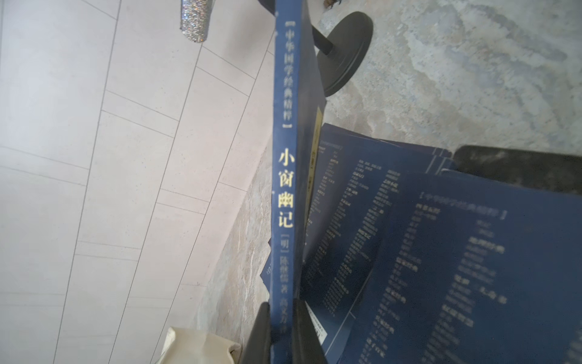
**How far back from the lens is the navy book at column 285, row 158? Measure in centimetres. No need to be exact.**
7 cm.

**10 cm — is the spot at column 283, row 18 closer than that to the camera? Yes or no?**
Yes.

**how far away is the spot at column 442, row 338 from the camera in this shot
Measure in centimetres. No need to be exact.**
10 cm.

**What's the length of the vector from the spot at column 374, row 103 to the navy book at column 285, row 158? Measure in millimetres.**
227 mm.

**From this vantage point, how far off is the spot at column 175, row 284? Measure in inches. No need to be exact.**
23 in.

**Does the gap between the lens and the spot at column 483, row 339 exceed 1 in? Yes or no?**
Yes.

